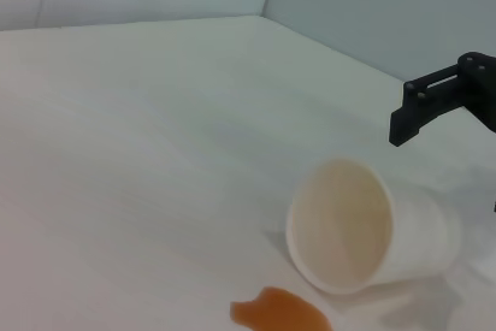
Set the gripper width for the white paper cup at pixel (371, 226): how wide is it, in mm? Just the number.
62
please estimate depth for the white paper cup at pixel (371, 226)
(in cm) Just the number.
40.1
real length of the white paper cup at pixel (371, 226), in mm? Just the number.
103
